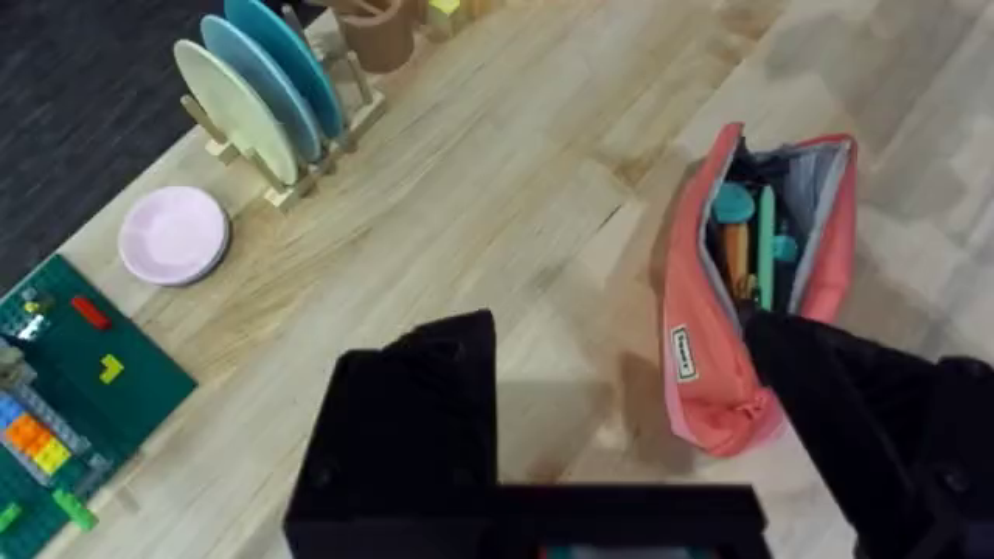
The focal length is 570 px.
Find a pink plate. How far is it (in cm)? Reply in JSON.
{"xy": [176, 233], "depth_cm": 43.7}
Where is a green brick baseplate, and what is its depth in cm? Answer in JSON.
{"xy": [70, 373], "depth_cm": 41.1}
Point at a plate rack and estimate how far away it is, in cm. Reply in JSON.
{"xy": [300, 185], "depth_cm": 44.4}
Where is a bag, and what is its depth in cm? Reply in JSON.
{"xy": [707, 365], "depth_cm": 35.3}
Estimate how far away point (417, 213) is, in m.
0.450
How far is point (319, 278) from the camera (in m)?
0.435
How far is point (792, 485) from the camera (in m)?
0.391
